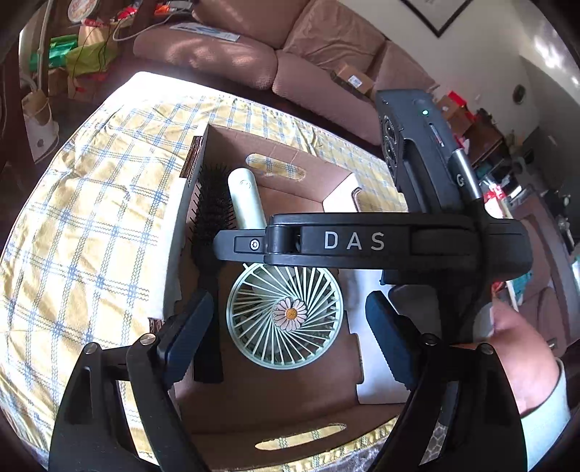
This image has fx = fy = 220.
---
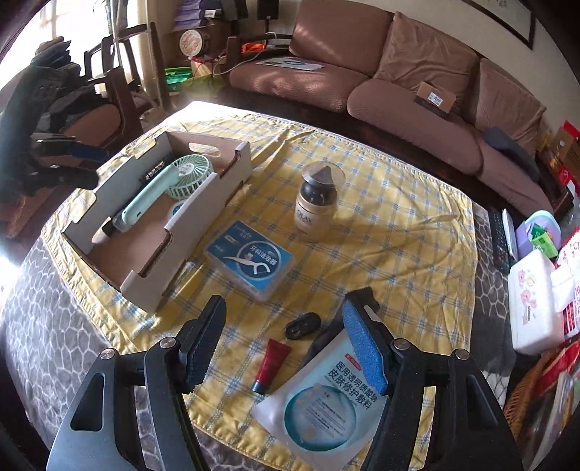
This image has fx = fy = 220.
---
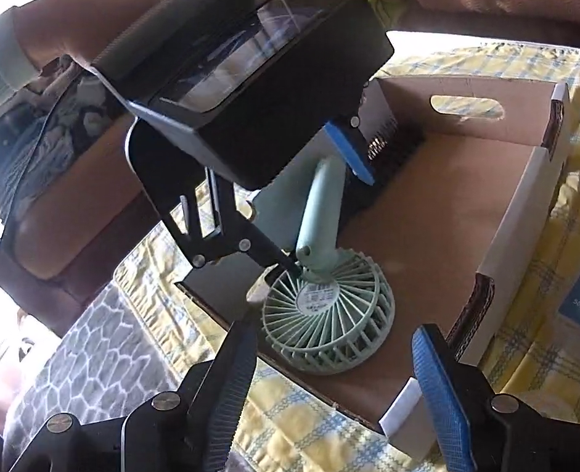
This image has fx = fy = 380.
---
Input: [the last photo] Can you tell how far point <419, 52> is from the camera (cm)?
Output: It's 46.1cm away.
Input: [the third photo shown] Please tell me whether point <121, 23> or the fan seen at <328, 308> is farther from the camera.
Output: The fan seen at <328, 308> is further.
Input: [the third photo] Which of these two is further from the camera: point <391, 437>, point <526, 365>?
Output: Point <526, 365> is further.
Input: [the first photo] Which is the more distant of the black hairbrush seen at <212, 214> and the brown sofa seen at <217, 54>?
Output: The brown sofa is the more distant one.
